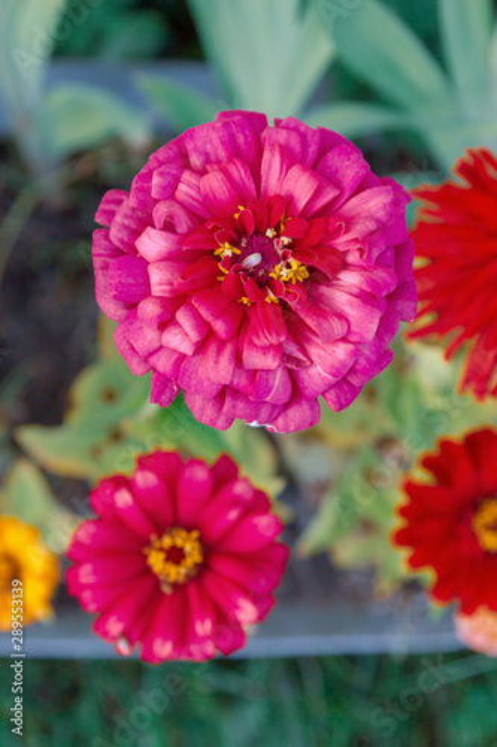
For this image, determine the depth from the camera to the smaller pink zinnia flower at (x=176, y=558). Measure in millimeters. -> Around 345 millimeters.
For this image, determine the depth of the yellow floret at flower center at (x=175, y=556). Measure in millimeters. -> Around 345 millimeters.
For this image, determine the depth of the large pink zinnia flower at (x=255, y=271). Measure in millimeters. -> Around 292 millimeters.
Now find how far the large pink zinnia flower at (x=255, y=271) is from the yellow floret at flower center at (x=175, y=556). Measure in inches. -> Around 4.1 inches.
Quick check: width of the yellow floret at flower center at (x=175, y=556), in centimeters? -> Around 1.7 centimeters.
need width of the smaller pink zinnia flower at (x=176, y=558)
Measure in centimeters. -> Around 6.7 centimeters.
